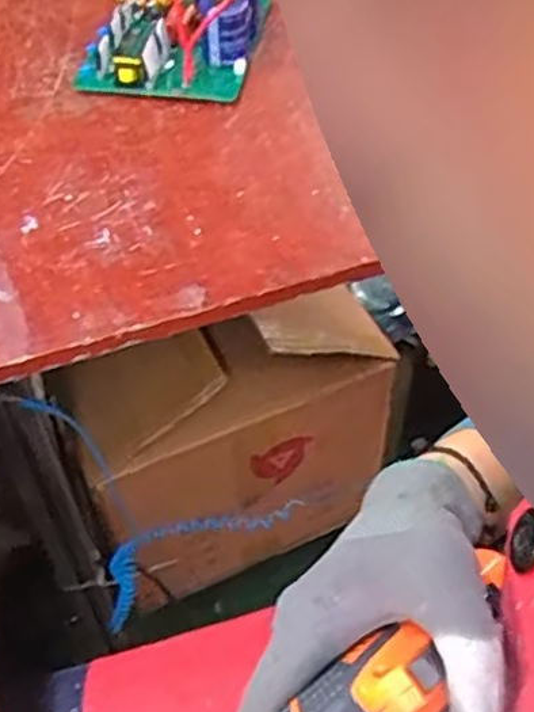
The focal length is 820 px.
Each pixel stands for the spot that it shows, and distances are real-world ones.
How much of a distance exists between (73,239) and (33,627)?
807 mm

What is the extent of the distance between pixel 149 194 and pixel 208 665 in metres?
0.289

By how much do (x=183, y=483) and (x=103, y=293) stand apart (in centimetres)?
43.1

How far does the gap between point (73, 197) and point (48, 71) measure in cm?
15.4

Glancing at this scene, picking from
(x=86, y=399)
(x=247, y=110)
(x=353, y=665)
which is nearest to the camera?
(x=353, y=665)

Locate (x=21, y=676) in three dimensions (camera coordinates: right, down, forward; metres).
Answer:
(-0.336, 0.438, 1.093)

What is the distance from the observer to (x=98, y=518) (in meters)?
0.908

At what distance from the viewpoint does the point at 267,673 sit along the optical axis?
0.297 metres

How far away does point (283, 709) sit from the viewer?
286 millimetres

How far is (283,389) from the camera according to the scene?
81.2 cm

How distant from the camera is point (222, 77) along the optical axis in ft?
1.965

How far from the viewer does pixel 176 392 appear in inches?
29.72

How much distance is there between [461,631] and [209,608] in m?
0.919

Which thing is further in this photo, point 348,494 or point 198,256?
point 348,494

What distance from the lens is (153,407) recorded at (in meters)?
0.750

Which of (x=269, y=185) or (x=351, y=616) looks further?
(x=269, y=185)

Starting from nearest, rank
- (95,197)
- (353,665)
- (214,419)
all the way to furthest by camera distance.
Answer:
(353,665) → (95,197) → (214,419)

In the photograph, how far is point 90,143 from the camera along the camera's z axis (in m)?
0.562

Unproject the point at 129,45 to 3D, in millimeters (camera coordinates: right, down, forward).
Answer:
(-108, -241, 648)

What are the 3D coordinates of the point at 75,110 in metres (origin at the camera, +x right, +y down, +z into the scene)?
(-0.137, -0.174, 0.587)

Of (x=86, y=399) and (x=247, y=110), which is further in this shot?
(x=86, y=399)

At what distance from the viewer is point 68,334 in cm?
44.5

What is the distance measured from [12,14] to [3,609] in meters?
0.789
